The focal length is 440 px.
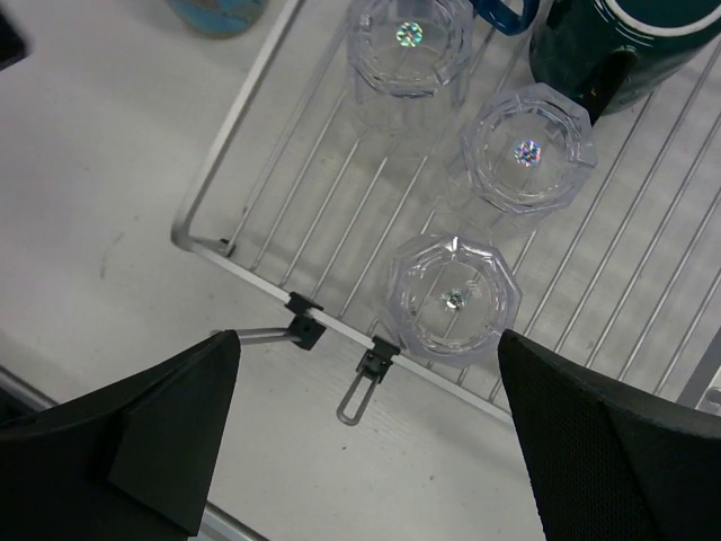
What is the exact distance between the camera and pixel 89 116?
1.208 feet

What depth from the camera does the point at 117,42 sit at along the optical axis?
367 millimetres

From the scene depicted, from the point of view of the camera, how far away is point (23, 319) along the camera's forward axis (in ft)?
1.220

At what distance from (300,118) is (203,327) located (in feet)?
0.609

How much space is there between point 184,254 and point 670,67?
1.140 feet

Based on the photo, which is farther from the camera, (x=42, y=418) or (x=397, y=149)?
(x=397, y=149)

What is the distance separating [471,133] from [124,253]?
0.979ft

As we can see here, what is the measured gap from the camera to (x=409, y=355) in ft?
1.036

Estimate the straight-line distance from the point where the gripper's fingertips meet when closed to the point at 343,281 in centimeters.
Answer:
20.2

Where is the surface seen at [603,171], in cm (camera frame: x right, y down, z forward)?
(17.8, -8.0, 33.5)

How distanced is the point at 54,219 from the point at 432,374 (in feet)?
1.107

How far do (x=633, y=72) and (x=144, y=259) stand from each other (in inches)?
14.27

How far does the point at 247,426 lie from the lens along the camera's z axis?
356 millimetres

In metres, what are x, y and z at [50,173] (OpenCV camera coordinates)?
(-0.271, -0.089, 0.371)

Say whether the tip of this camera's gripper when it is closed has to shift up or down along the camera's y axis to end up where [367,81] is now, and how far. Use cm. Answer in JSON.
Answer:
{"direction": "up", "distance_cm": 11.6}

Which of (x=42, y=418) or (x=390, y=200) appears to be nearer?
(x=42, y=418)

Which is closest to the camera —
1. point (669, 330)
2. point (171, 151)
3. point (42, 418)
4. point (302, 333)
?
point (42, 418)

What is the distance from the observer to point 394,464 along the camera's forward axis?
347 mm

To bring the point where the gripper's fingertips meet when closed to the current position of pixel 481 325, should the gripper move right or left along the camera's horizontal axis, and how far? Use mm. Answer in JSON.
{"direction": "right", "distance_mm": 55}

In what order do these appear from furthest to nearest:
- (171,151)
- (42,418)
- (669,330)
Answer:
(171,151)
(669,330)
(42,418)

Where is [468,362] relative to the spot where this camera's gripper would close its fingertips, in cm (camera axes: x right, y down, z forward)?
(4.8, 2.3, 6.2)

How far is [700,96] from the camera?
330 mm

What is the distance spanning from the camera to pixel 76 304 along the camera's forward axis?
36.8cm

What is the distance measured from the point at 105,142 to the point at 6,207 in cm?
10.4

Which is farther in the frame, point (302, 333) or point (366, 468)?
point (366, 468)

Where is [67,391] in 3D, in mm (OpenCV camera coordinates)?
(-255, 96, 369)

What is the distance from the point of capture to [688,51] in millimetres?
213
